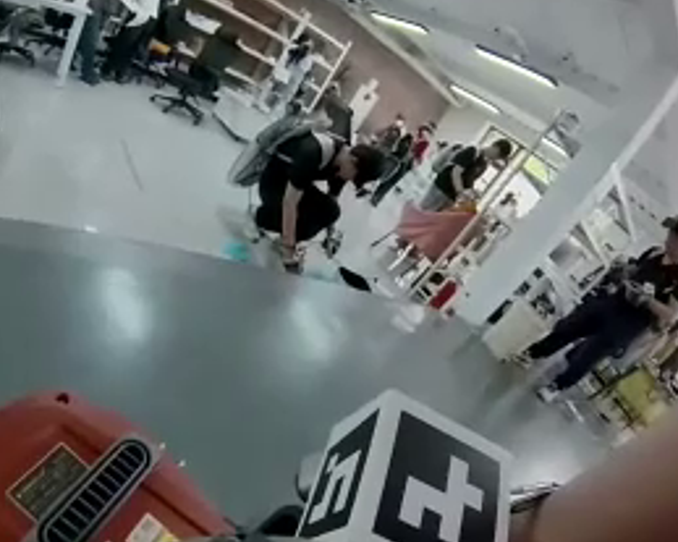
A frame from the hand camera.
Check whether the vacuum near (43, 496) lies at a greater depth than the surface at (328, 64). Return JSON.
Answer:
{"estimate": false}
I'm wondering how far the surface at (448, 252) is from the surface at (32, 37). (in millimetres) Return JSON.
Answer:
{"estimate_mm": 5048}
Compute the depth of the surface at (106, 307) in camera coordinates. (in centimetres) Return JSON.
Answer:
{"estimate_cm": 91.5}
